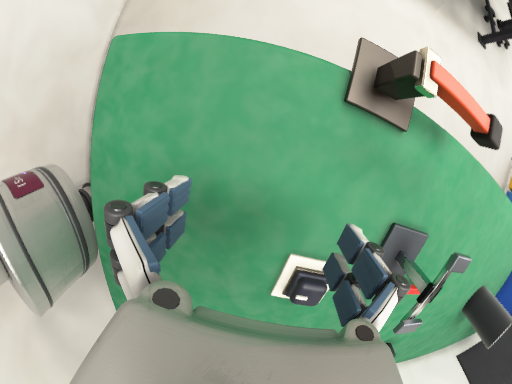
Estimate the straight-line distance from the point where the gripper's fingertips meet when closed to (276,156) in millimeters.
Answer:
142

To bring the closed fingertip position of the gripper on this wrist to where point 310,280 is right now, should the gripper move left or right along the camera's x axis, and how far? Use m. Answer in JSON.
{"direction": "right", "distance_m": 0.083}

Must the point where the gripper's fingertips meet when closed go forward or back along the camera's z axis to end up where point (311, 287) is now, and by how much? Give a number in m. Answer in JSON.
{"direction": "forward", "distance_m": 0.134}

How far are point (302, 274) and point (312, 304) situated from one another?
0.202 feet

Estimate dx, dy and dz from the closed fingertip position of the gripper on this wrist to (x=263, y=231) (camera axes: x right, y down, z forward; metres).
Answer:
(0.006, 0.033, 0.155)

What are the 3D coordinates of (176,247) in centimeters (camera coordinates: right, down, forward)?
(-14.4, 10.0, 32.6)

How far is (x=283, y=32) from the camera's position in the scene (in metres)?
0.86

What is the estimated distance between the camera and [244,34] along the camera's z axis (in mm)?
881

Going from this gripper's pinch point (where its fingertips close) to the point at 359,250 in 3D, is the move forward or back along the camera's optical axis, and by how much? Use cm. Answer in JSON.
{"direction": "back", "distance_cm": 3.0}

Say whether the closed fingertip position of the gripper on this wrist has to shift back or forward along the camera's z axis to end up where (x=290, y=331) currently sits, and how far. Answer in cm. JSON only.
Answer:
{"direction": "back", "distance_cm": 9.9}

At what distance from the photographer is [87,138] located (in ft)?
3.66

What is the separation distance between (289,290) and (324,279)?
63 millimetres

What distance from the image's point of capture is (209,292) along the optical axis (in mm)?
357

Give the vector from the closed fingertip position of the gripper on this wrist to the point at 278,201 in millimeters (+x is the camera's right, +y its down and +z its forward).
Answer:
(27, -15, 137)

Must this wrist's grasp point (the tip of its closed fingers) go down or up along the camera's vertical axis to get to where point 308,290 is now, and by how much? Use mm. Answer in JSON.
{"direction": "down", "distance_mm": 129}

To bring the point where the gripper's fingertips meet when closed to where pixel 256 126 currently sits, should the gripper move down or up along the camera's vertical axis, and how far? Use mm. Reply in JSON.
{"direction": "up", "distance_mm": 116}

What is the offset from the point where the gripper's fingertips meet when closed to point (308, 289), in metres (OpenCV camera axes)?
(0.078, 0.127, 0.133)

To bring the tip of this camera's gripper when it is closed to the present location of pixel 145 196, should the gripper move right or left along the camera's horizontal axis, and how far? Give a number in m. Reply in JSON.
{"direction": "left", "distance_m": 0.065}

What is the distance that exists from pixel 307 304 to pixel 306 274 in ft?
0.19

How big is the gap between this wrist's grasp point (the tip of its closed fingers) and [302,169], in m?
0.15
